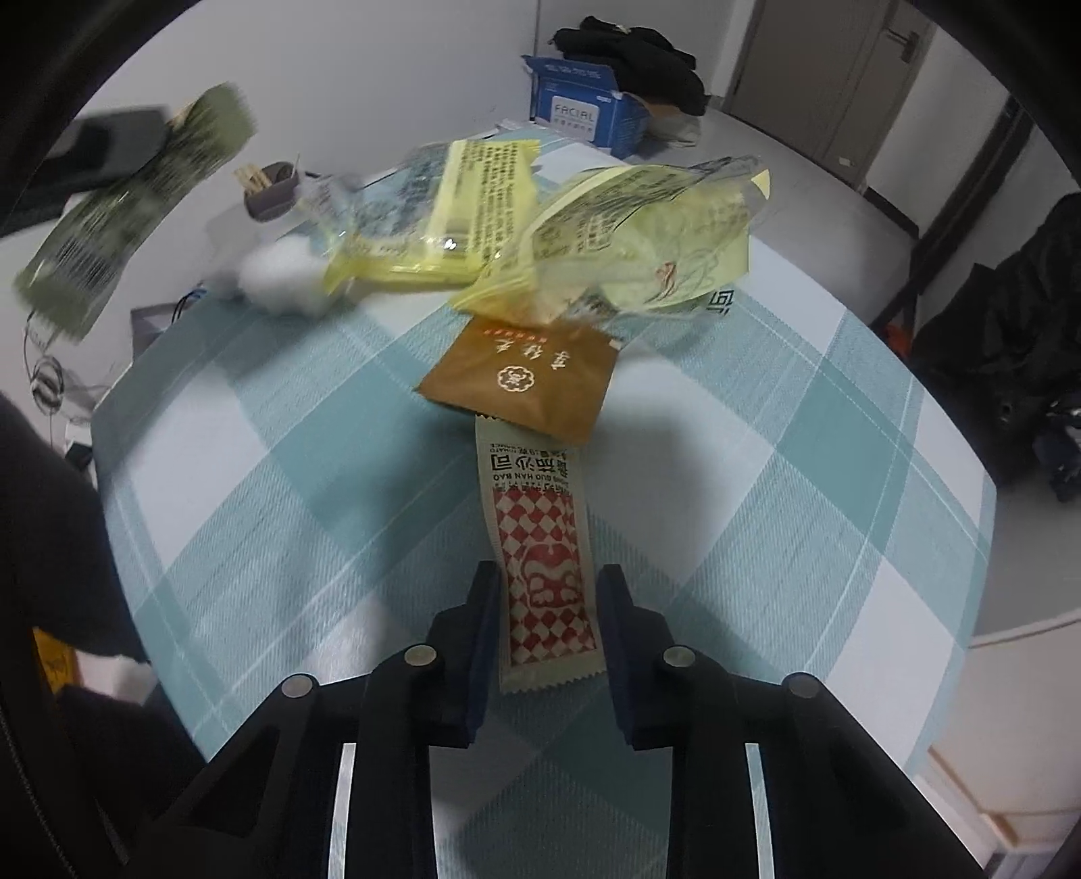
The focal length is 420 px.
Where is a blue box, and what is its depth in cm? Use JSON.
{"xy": [598, 117], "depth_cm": 79.2}
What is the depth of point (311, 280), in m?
0.136
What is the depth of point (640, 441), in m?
0.138
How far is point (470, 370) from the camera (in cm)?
13.8
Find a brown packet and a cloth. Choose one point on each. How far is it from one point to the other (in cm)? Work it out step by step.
Brown packet: pixel (546, 379), depth: about 13.8 cm
Cloth: pixel (782, 492), depth: about 13.5 cm
Difference in the image plane: about 9.4 cm
Depth difference = 13.8 - 13.5 = 0.3 cm
Total distance = sqrt(difference in the image plane^2 + depth difference^2) = sqrt(9.4^2 + 0.3^2) = 9.4 cm
